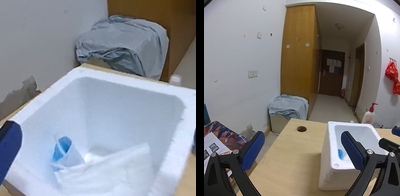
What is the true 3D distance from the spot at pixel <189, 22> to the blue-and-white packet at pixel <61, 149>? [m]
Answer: 2.34m
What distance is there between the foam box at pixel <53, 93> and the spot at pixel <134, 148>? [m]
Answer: 0.13m
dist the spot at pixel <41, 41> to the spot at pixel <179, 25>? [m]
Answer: 1.24m
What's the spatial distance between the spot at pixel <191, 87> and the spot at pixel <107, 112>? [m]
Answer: 1.66m
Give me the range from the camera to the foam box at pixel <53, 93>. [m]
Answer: 0.25m
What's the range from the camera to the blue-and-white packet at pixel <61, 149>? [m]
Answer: 0.24m
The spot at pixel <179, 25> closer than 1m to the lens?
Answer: no
